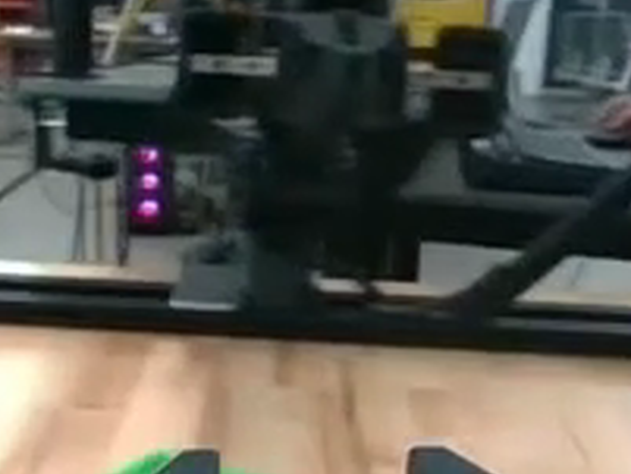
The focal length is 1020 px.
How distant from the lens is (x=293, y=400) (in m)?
0.64

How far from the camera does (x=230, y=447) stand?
1.854 feet

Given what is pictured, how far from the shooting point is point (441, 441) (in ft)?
1.95

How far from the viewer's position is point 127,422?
0.59 m

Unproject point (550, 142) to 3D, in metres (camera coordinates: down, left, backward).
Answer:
(-0.102, -0.255, -1.153)

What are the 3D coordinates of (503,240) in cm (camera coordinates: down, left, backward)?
(0.5, -18.4, -103.2)

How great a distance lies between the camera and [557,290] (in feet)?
2.81

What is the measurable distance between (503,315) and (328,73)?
0.30 m

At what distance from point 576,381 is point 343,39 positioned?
0.973 feet

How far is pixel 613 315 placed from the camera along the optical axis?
0.80m

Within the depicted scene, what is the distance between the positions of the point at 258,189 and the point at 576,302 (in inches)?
10.97

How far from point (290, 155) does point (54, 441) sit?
0.879 feet

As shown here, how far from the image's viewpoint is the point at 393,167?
1076mm

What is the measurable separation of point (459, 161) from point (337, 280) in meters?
0.35

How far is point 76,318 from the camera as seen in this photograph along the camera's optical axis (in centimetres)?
75.0

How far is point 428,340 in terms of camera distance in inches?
29.73

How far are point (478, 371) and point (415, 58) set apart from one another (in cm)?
23.0

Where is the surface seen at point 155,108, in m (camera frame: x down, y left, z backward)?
(-0.138, 0.175, -1.103)
